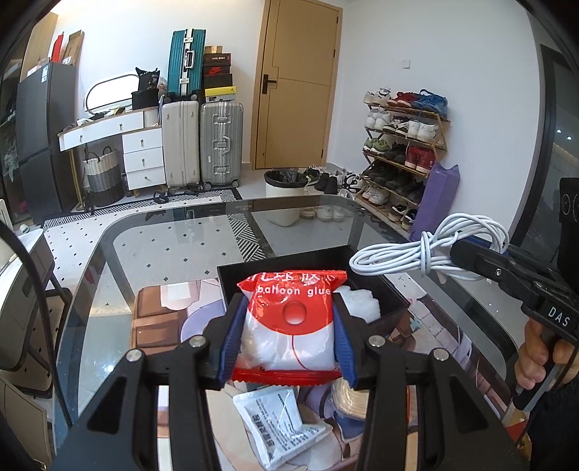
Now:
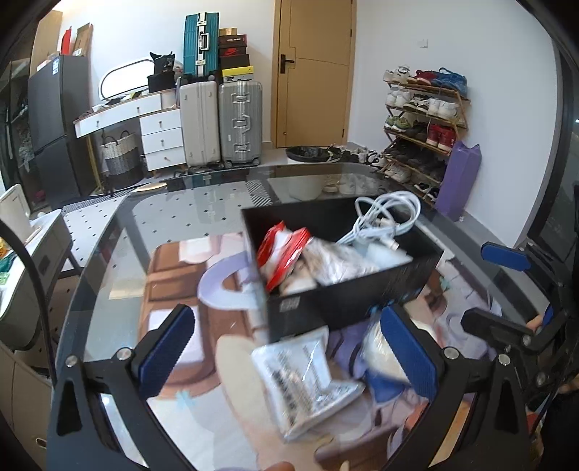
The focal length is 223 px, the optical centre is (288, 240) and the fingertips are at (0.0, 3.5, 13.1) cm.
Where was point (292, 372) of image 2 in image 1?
[269, 415]
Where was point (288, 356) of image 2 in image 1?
[265, 402]
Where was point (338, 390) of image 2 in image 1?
[309, 430]
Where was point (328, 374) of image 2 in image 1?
[300, 418]
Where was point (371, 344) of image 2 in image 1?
[338, 390]
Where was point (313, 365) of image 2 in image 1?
[286, 409]
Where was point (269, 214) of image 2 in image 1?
[245, 269]
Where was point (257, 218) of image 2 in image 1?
[230, 271]
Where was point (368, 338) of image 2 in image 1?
[336, 385]
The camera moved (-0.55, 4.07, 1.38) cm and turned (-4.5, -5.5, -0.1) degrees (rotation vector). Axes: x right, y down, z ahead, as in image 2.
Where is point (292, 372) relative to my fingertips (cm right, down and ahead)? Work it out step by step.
Match in image 1: (269, 415)
Lens distortion: too large to triangulate
Depth by eye ~ 15.3 cm
Right of the camera ~ 0.3 cm
Down from the camera ~ 10.3 cm
Offset = (right, down, depth) - fingertips = (0.3, 10.3, 15.3) - (0.0, 3.5, 13.1) = (0.3, 6.8, 2.2) cm
Between the fingers? no
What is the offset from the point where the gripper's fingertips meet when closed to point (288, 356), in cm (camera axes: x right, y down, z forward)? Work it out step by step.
Match in image 1: (265, 402)
Lens distortion: too large to triangulate
Depth by eye ~ 15.9 cm
Right of the camera ~ 0.0 cm
Down from the camera ~ 9.1 cm
Offset = (right, down, depth) - fingertips = (0.0, 9.1, 15.9) - (0.0, 3.5, 13.1) = (0.0, 5.6, 2.8) cm
Between the fingers? no
